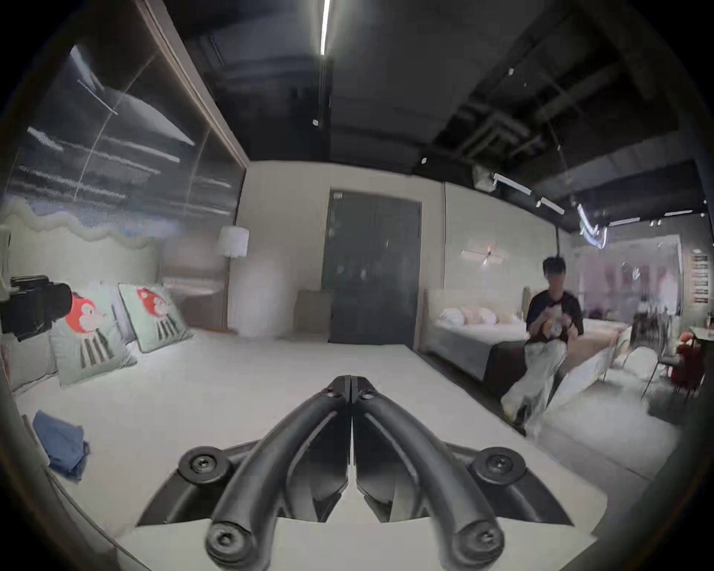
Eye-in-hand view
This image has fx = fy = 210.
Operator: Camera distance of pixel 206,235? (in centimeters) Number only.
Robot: 200.5
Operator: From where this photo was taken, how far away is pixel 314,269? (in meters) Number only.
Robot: 2.881
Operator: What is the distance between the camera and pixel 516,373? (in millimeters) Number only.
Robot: 1228
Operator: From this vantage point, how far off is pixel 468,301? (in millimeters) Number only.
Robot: 2976
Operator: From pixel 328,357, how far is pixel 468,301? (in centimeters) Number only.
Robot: 263.9
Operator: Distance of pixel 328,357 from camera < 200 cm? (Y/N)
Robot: Y.
